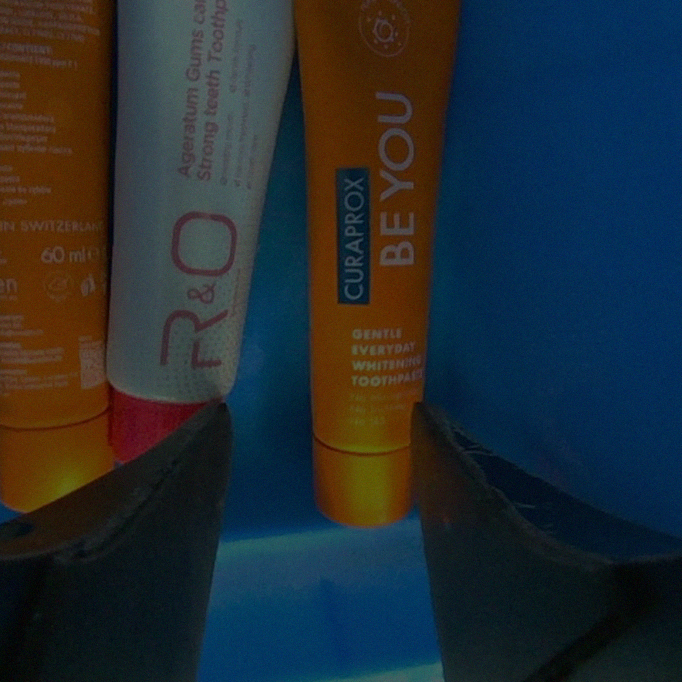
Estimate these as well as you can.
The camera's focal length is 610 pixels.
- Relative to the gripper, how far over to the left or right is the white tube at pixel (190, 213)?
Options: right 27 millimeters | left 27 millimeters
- left 27 millimeters
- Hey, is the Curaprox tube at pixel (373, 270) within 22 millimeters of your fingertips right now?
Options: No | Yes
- No
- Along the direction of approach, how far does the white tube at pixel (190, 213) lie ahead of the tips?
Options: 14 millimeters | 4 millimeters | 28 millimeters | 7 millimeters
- 28 millimeters
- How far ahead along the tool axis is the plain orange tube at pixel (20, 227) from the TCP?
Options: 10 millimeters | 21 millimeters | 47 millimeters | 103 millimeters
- 21 millimeters
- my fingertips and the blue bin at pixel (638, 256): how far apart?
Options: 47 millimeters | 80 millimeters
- 80 millimeters
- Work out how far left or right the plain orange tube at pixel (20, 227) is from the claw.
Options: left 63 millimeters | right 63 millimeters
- left 63 millimeters
